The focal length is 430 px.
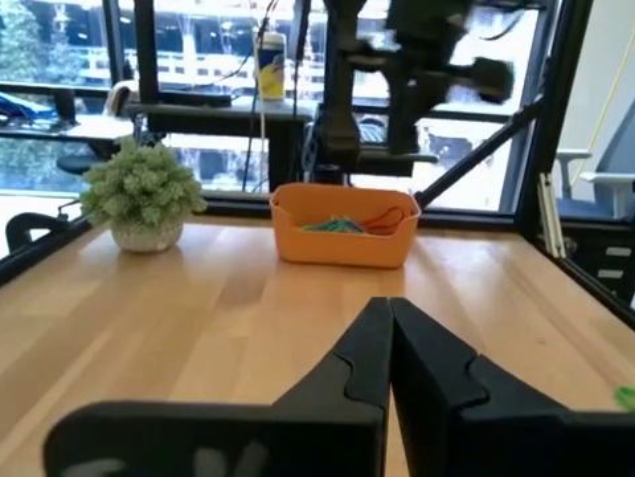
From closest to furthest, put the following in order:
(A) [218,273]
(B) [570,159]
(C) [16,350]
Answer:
1. (C) [16,350]
2. (A) [218,273]
3. (B) [570,159]

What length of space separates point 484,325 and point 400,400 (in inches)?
15.98

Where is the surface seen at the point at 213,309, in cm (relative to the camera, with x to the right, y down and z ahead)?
(-11.0, 7.6, 46.2)

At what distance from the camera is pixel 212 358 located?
385 millimetres

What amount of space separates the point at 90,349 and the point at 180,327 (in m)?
0.078

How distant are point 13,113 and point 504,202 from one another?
2235 millimetres

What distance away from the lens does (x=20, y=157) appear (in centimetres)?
340.1

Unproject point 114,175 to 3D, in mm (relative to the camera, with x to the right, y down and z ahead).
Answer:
(-243, -75, 525)

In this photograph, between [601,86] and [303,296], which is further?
[601,86]

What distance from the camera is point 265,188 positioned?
112.9 cm

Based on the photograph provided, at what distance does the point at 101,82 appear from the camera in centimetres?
279.3

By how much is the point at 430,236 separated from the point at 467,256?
0.090 meters

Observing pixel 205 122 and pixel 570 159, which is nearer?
pixel 205 122

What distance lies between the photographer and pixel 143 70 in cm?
103.2

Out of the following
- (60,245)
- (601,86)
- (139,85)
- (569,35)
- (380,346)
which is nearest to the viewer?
(380,346)

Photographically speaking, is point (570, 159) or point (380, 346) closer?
point (380, 346)

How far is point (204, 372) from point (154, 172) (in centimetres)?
27.6

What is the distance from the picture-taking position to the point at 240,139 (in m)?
1.100

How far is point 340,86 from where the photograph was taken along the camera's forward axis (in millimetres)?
668

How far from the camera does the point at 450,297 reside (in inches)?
20.19

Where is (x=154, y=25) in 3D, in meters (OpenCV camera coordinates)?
(-0.367, -0.477, 0.980)

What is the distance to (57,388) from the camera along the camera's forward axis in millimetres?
340

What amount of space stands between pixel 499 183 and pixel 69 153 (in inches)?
127.89
